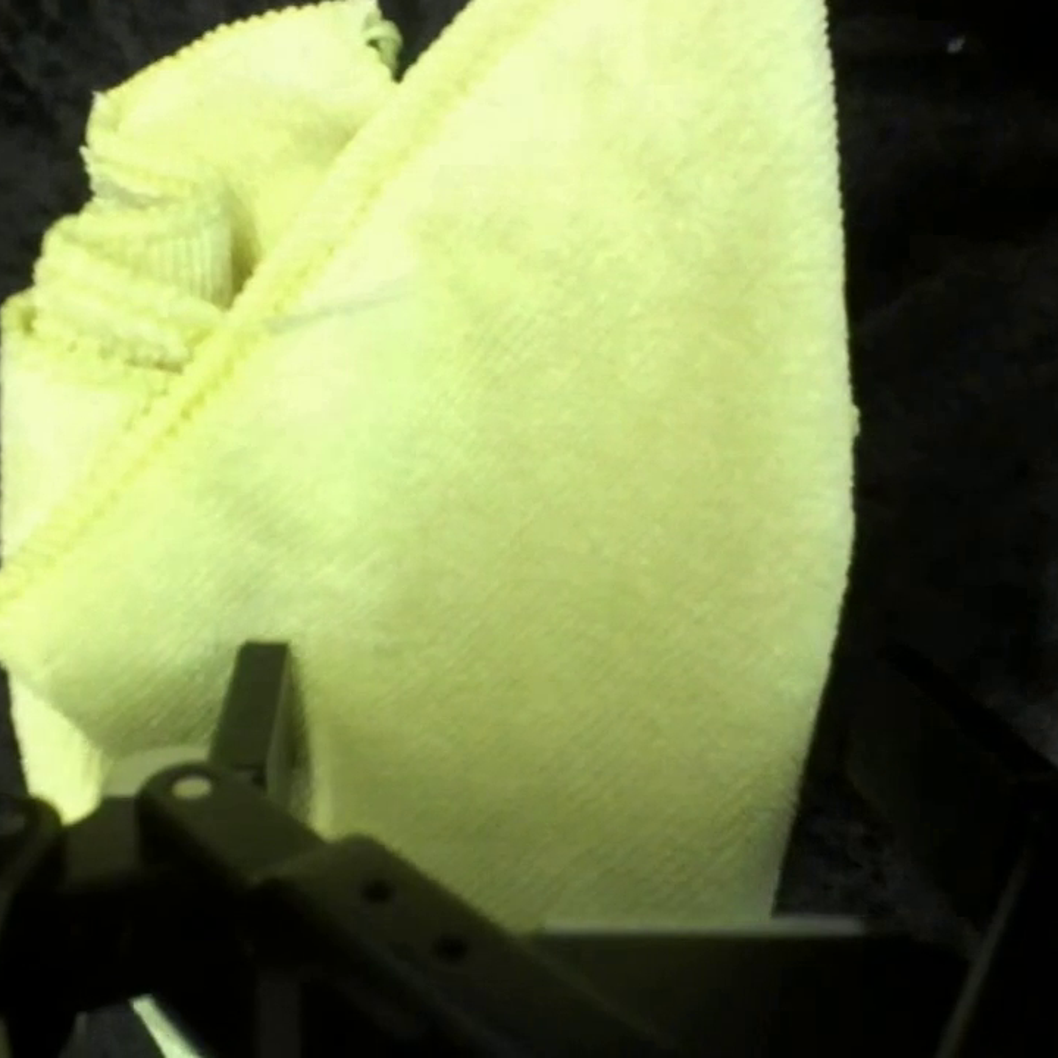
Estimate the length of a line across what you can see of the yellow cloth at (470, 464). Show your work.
Physical span ≈ 12.0 cm
Edges: (2, 464), (850, 464)
Span in pixels = 850 - 2 = 848 px
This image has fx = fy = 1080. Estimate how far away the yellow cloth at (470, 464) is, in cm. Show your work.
Distance = focal length × physical span / span in pixels = 1080 × 12.0 / 848 = 15.3 cm
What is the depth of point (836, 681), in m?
0.19
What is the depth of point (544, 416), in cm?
15.2
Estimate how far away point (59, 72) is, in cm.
18.4
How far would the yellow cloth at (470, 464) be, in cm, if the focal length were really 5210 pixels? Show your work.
Distance = focal length × physical span / span in pixels = 5210 × 12.0 / 848 = 73.7 cm
